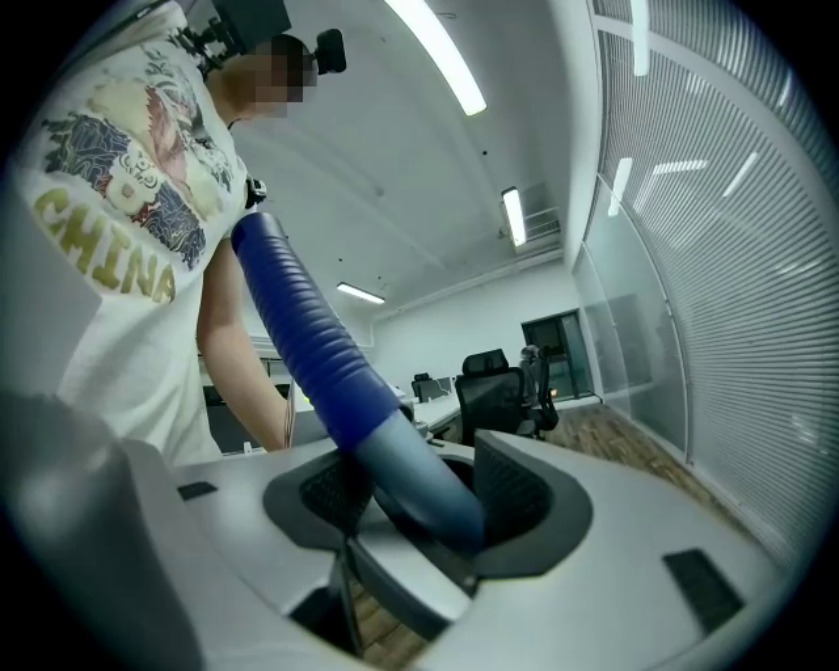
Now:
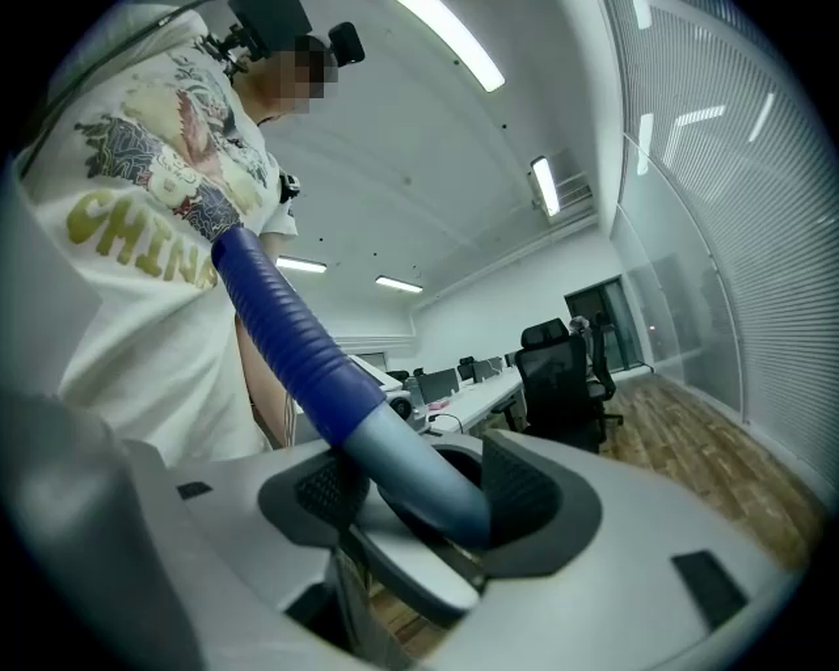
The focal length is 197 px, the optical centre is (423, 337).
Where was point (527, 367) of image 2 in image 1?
[470, 392]
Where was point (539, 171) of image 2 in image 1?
[509, 201]
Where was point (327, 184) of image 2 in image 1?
[299, 183]
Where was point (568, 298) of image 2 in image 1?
[525, 325]
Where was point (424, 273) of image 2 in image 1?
[388, 285]
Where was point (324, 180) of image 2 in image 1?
[297, 179]
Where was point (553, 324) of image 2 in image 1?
[495, 354]
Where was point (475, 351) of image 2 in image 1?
[430, 369]
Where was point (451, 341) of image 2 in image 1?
[409, 355]
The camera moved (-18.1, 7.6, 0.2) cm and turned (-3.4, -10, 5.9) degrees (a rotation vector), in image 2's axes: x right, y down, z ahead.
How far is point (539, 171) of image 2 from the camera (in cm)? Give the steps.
Same point in image 1: (509, 201)
Lens distortion: too large to triangulate
Depth by eye ≈ 177.0 cm
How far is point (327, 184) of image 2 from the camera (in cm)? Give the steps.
Same point in image 1: (299, 183)
Lens distortion: too large to triangulate
Depth by eye ≈ 211.3 cm
